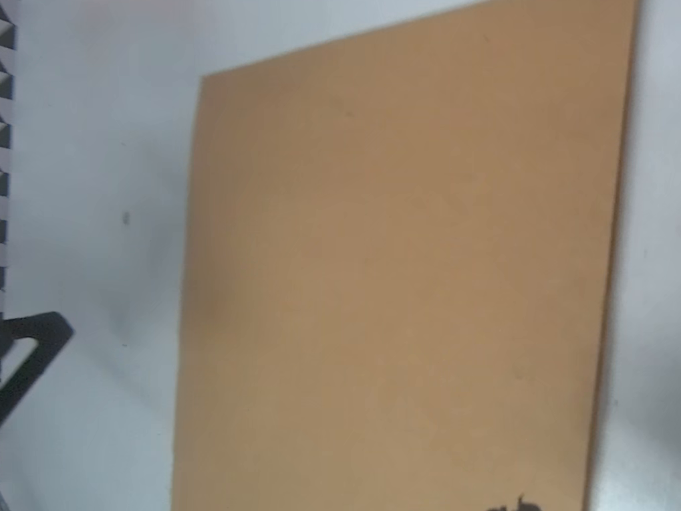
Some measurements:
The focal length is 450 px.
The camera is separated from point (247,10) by 0.245 m.
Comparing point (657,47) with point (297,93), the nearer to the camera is point (657,47).
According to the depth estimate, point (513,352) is 0.126 m from the camera.
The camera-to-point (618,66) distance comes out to 0.105 m.
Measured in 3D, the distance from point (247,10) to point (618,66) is 0.192 m.
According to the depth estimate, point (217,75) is 0.265 m from the camera.
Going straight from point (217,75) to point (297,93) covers 0.071 m.
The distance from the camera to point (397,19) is 0.169 m.
